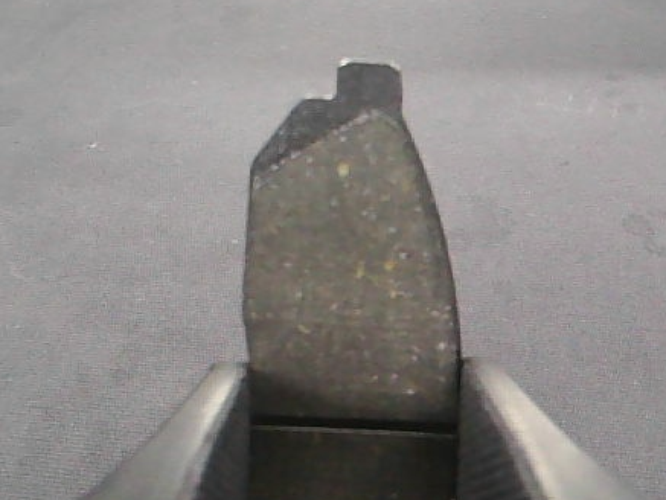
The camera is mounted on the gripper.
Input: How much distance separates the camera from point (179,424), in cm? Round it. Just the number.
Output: 10
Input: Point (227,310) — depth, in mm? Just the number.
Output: 468
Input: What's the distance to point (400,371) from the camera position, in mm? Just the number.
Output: 118
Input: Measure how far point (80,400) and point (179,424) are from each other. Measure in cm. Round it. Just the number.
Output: 35
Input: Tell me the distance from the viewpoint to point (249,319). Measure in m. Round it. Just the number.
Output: 0.12
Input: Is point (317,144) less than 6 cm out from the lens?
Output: No.
